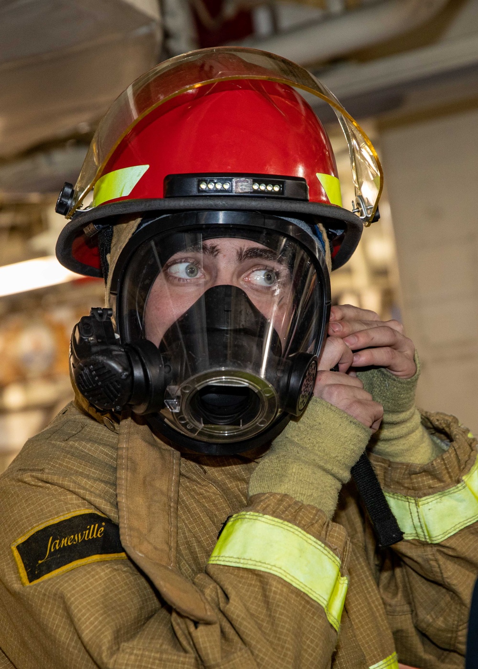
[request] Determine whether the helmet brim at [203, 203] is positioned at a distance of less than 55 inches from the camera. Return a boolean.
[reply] True
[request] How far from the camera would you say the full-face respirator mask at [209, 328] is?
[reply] 30.5 inches.
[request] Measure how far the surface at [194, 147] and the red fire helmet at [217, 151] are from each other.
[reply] 0.8 inches.
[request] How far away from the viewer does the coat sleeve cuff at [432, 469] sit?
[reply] 36.4 inches.
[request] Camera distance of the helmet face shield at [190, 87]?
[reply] 32.6 inches.
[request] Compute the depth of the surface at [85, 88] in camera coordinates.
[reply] 48.5 inches.
